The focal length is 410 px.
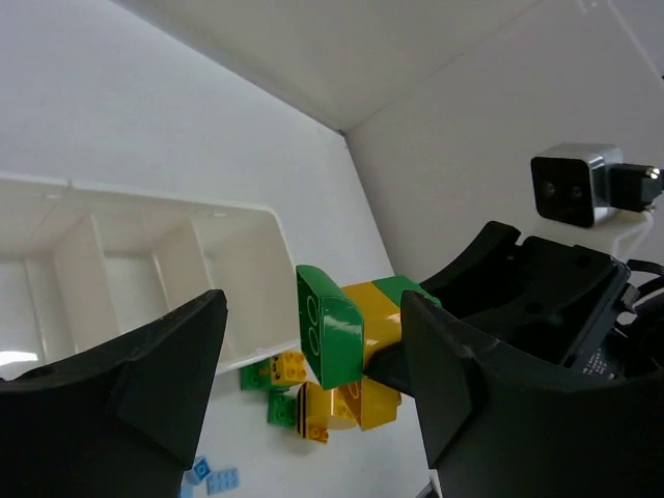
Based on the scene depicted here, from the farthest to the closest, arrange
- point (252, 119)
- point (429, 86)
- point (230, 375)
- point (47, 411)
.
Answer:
point (429, 86) > point (252, 119) > point (230, 375) > point (47, 411)

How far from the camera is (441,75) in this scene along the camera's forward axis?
85.9 cm

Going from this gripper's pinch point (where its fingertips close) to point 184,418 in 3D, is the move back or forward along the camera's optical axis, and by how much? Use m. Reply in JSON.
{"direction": "back", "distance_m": 0.044}

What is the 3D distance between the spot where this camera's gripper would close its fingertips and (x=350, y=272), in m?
0.541

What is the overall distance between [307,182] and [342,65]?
248 millimetres

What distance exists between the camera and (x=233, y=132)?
58.3cm

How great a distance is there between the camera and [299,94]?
0.793m

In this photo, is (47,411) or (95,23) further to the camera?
(95,23)

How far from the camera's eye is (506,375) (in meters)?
0.071

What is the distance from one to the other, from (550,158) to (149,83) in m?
0.454

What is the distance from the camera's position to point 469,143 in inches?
32.10

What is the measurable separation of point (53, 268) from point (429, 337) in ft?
1.027

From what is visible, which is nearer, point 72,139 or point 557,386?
point 557,386

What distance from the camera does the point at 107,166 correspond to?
38.8cm

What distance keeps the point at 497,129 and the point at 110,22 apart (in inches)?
26.08

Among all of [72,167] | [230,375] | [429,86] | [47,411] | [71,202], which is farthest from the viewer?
[429,86]

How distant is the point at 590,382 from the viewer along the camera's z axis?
0.065 m

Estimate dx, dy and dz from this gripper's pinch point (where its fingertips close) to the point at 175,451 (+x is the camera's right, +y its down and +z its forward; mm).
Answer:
(-34, 33, -49)

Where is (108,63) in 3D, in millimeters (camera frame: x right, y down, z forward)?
(-249, -211, 443)

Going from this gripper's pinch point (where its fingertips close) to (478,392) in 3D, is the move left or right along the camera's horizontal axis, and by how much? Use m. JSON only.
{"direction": "right", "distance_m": 0.032}

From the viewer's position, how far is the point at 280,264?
1.337 feet

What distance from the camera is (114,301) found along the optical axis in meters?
0.269

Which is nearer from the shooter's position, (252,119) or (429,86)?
(252,119)

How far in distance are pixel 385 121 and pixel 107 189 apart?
0.755 metres

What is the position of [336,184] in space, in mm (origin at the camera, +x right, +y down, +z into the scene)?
(5, -137, 789)

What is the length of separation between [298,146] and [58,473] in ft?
2.313

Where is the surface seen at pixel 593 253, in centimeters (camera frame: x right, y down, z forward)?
(12.4, -0.1, 19.1)
